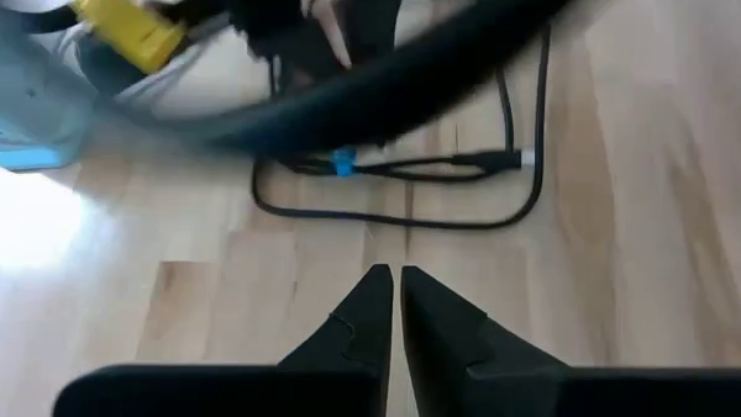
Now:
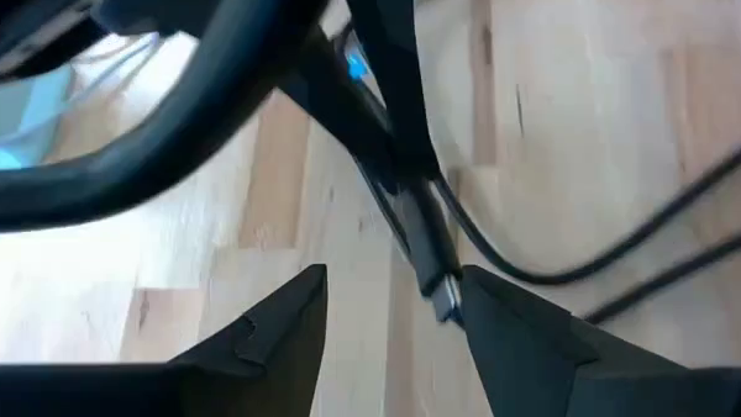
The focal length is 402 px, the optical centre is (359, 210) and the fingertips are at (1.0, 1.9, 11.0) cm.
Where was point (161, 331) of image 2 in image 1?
[183, 296]
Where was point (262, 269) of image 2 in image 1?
[267, 247]
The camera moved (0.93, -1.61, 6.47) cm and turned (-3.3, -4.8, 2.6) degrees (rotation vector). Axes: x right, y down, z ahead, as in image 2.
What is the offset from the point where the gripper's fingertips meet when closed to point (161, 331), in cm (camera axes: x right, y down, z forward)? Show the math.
Match in image 1: (183, 296)
Lens distortion: small
With the camera's turn undone = (183, 296) rotated by (3.3, 4.8, -2.6) degrees = (227, 277)
Parallax in x = 227 - 161 = 66 px
Pixels from centre = 227 - 359 = -132 px
Depth = (focal length * move right - pixels from centre * move ahead) / parallax = (402 * 0.93 - (-132) * 6.47) / 66 = (373.86 - (-854.04)) / 66 = 1227.9 / 66 = 18.6 cm
Right of the camera ~ -9.3 cm
Down from the camera ~ 5.7 cm
Offset = (right, down, depth) - fingertips = (-9.3, 5.7, 18.6) - (1.0, 1.9, 11.0) = (-10.3, 3.8, 7.6) cm
Between the fingers? no
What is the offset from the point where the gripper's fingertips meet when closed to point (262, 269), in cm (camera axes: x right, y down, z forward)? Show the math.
Match in image 1: (267, 247)
Lens distortion: small
With the camera's turn undone = (267, 247) rotated by (3.3, 4.8, -2.6) degrees = (303, 227)
Parallax in y = 227 - 269 = -42 px
Pixels from centre = 227 - 210 = 17 px
Depth = (focal length * move down - pixels from centre * move ahead) / parallax = (402 * (-1.61) - 17 * 6.47) / (-42) = (-647.22 - 109.99) / (-42) = -757.21 / (-42) = 18.0 cm
Right of the camera = (x - centre x) * depth / focal length = (262 - 359) * 18.0 / 402 = -4.3 cm
Down from the camera = (y - centre y) * depth / focal length = (269 - 210) * 18.0 / 402 = 2.6 cm
Offset = (right, down, depth) - fingertips = (-4.3, 2.6, 18.0) - (1.0, 1.9, 11.0) = (-5.3, 0.7, 7.0) cm
Between the fingers? no
